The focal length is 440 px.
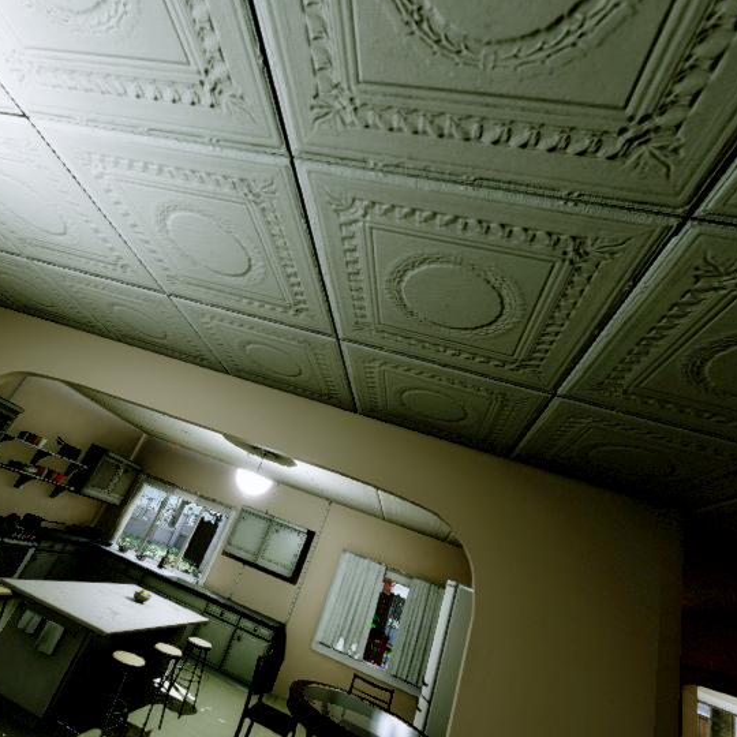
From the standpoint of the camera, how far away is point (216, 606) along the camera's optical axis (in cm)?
642

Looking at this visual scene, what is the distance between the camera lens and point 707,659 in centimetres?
490

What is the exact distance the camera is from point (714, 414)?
1.65 meters

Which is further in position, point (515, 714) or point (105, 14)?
point (515, 714)

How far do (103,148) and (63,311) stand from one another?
89.5 inches

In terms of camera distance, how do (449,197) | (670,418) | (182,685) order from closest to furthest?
1. (449,197)
2. (670,418)
3. (182,685)

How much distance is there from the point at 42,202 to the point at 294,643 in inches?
269

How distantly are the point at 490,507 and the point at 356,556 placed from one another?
502cm

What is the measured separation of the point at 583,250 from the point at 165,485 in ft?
27.3

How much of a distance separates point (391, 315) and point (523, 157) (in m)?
0.85

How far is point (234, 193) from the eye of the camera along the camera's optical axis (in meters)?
1.44

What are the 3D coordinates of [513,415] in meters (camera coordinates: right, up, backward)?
(0.72, -0.23, -2.21)

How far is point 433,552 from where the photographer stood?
279 inches

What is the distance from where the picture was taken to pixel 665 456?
6.78 feet

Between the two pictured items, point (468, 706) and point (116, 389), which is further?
point (116, 389)

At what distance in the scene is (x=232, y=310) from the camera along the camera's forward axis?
2.22 metres

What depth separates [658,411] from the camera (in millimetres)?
1758

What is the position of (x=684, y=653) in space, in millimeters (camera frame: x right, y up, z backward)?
(3690, -3337, -5299)

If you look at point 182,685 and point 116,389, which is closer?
point 116,389

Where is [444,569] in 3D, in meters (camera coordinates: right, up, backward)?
(1.17, -3.17, -6.96)

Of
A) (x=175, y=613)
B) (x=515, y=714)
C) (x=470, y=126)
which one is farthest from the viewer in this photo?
(x=175, y=613)

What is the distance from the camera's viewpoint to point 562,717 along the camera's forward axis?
2202 millimetres

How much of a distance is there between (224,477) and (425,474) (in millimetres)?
6043
